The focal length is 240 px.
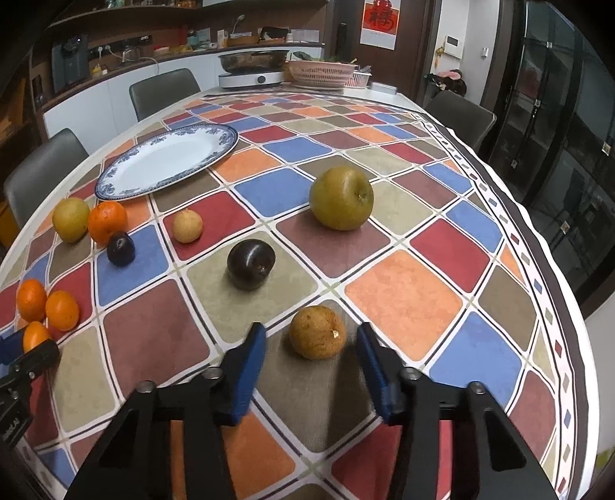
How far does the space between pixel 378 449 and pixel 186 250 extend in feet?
0.590

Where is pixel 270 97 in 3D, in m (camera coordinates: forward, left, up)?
(0.523, 0.111, 0.458)

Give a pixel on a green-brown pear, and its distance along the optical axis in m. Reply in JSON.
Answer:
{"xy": [341, 198], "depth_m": 0.154}

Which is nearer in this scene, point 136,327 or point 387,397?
point 387,397

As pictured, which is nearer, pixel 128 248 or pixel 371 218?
pixel 128 248

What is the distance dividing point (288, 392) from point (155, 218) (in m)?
0.189

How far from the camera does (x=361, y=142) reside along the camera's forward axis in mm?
316

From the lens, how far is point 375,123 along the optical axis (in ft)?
1.308

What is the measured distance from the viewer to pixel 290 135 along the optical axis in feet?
1.031

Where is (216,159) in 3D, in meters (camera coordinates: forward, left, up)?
(0.229, 0.105, 0.117)

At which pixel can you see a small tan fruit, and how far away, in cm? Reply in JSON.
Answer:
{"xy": [187, 226], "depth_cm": 15.2}

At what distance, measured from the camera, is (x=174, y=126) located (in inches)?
14.76

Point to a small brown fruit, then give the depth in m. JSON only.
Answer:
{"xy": [316, 332], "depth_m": 0.106}

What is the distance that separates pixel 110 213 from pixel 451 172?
0.419 meters

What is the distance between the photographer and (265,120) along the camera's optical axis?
36.7 centimetres

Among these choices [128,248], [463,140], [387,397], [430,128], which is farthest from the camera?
[463,140]

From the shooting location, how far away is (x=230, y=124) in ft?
1.161

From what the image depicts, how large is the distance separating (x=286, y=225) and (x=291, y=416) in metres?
0.136

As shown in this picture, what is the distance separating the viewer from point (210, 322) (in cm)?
12.8

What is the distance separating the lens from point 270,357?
11.9 centimetres
